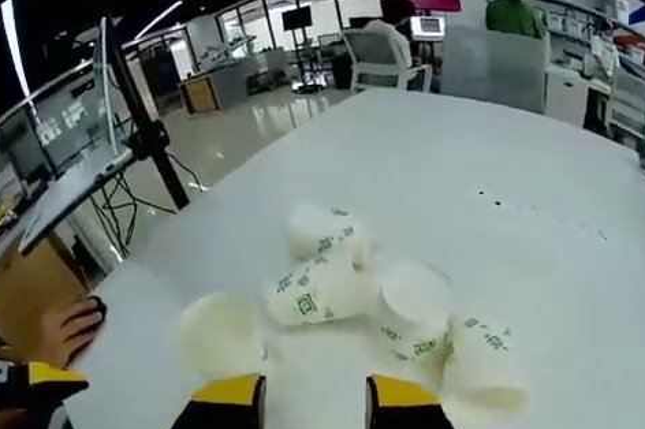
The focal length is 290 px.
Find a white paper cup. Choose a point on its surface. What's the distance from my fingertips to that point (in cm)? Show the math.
Where the fingertips would meet: at (337, 355), depth ≈ 12.8 cm
White paper cup: at (325, 290), depth ≈ 24.8 cm
Ahead = object depth − fingertip depth = 24.8 − 12.8 = 12.0 cm
Right of the fingertips ≈ 0.0 cm
Down from the fingertips ≈ -1.0 cm
Distance = √(ahead² + right² + down²) = √(12.0² + 0.0² + (-1.0)²) = 12.0 cm
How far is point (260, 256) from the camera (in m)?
0.377
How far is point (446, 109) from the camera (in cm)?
70.0
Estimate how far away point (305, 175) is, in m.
0.521
